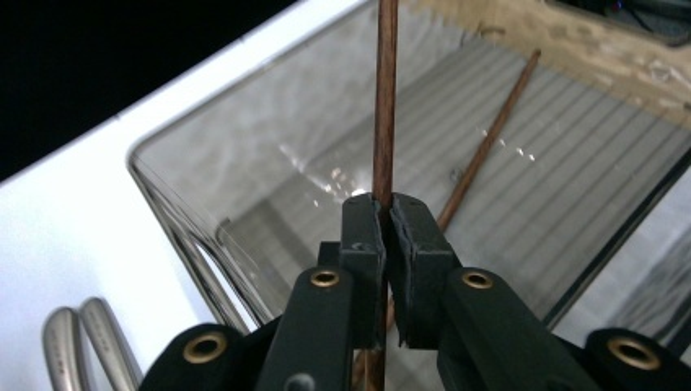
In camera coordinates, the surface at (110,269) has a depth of 21 cm.
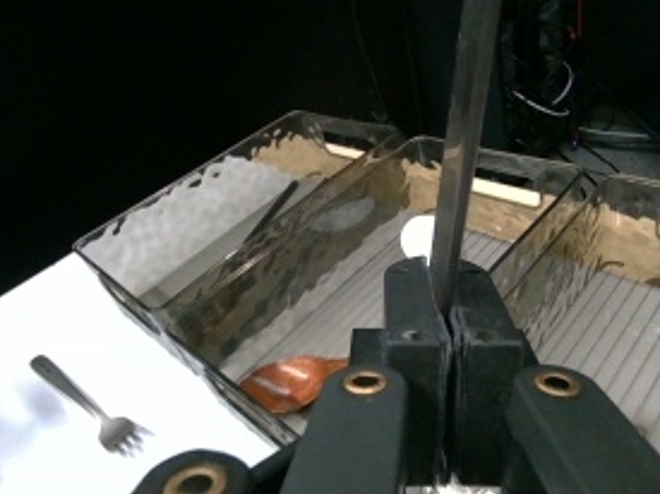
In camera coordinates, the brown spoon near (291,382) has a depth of 34 cm.
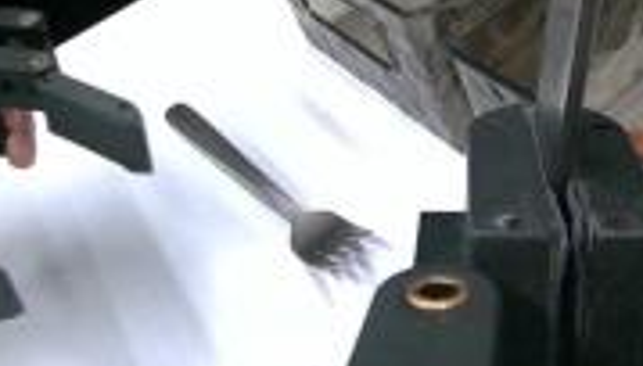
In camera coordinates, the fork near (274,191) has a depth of 35 cm.
